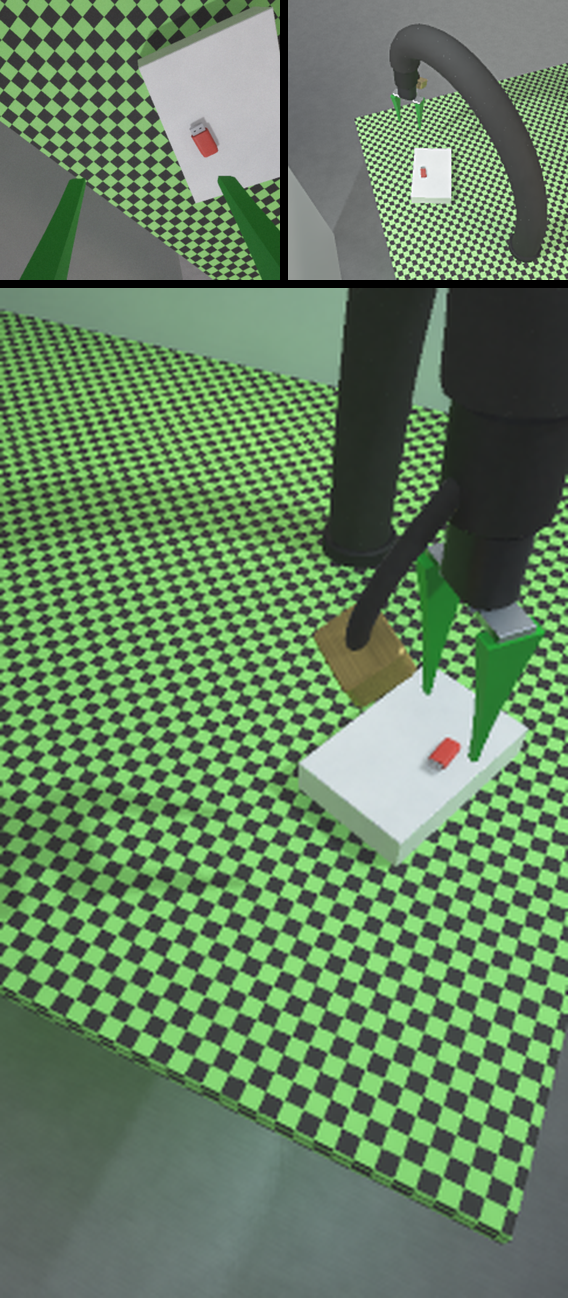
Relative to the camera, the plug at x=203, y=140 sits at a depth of 10.3 inches.
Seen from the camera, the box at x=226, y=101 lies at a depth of 9.9 inches.
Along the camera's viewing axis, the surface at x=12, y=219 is 22.7 inches out.
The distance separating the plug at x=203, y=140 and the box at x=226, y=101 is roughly 1.8 inches.
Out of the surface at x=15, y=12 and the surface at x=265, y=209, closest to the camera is the surface at x=15, y=12.
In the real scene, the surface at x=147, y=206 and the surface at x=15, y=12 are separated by 11.5 inches, point to point.
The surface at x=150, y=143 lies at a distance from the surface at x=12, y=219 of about 17.8 inches.
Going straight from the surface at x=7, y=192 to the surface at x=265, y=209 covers 22.6 inches.
